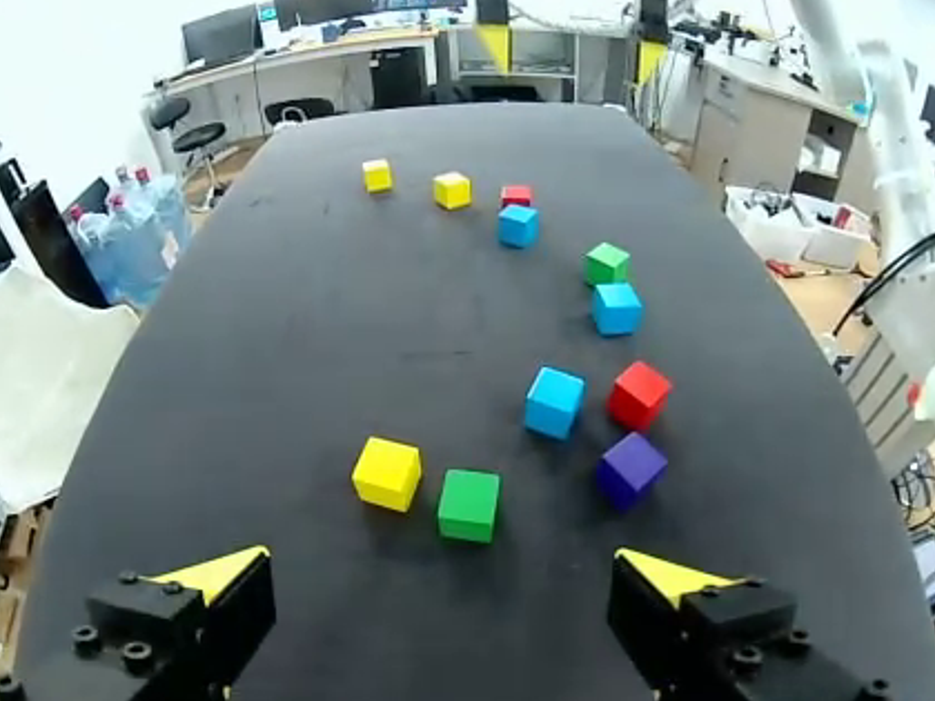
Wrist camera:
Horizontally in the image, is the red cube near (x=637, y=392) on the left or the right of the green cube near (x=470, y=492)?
right
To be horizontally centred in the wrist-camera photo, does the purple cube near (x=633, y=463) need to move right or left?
left
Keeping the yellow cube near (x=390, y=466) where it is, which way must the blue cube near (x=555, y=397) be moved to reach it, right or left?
left
